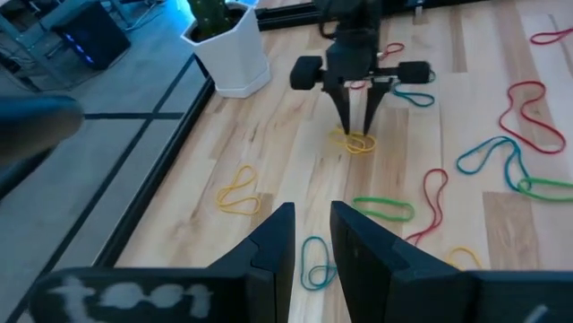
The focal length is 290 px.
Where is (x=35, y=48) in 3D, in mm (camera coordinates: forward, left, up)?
(2620, 2310, 1060)

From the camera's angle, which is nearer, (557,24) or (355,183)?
(355,183)

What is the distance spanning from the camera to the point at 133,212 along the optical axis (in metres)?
0.469

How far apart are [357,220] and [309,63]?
36.7cm

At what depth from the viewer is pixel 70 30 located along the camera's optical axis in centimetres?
257.1

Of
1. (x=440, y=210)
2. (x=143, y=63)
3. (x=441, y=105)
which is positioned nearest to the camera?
(x=440, y=210)

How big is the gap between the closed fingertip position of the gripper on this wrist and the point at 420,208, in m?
0.293

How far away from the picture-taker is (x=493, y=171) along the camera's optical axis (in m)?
0.358

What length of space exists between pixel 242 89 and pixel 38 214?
2.051 meters

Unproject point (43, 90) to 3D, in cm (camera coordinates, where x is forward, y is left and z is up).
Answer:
(298.3, 255.0, 77.0)

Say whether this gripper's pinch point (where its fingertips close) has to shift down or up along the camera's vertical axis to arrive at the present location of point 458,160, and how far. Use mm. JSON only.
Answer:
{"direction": "up", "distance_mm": 25}

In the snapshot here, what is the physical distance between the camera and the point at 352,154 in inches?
17.12

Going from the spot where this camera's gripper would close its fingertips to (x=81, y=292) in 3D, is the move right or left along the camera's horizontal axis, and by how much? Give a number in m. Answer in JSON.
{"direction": "left", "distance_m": 0.035}

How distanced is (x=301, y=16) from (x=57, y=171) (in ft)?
7.390

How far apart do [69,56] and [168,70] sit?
1242mm

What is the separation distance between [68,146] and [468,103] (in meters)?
2.721

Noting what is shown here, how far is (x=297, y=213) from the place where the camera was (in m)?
0.402

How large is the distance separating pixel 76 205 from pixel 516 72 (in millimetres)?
2217

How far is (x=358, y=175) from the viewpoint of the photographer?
1.346ft

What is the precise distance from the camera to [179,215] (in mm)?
456

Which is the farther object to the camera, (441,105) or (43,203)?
(43,203)

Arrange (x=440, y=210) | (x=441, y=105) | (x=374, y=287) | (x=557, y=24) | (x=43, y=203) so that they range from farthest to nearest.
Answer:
(x=43, y=203) > (x=557, y=24) > (x=441, y=105) > (x=440, y=210) > (x=374, y=287)

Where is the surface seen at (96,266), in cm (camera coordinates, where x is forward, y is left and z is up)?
(42.5, 28.5, -15.0)

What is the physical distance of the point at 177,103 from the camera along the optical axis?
2.182 meters

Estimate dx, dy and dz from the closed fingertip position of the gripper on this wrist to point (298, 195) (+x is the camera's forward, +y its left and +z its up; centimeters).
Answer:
(30.9, -0.4, -2.5)

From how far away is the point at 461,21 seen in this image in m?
0.549

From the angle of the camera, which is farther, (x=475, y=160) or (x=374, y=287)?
(x=475, y=160)
